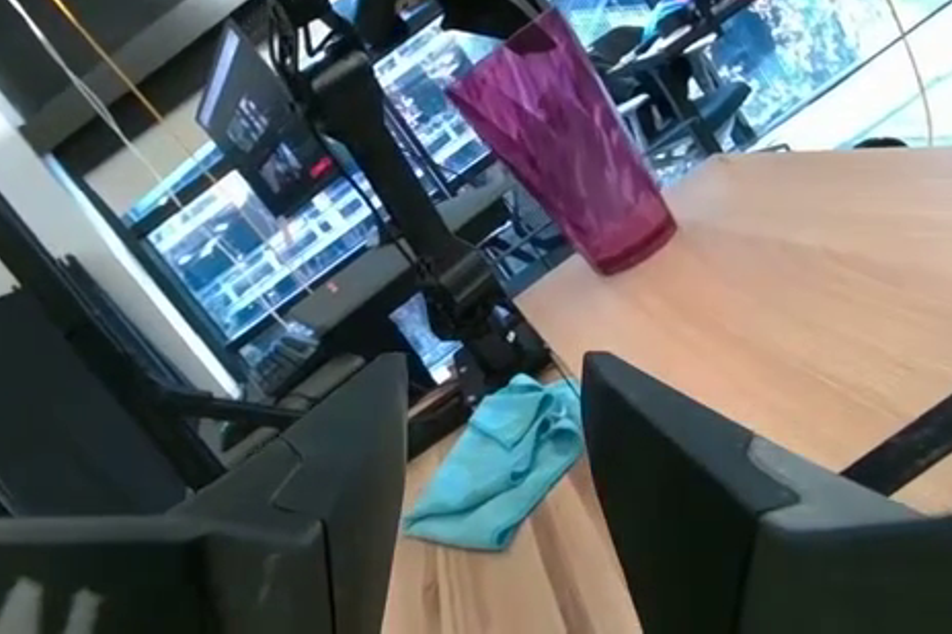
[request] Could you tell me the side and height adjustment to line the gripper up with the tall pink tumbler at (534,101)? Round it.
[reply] 5cm right, then 1cm up.
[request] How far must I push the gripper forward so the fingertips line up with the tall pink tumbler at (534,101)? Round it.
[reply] About 33cm.
